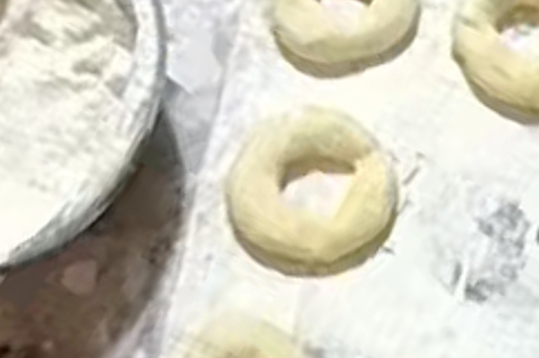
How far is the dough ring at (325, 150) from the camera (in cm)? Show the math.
Edge pixels: (224, 191), (398, 191)
Physical size ≈ 8.6 cm
Size in the image = 398 - 224 = 174 px
Focal length ≈ 1290 px
Distance = focal length * physical size / size in the image = 1290 * 8.6 / 174 = 63.8 cm
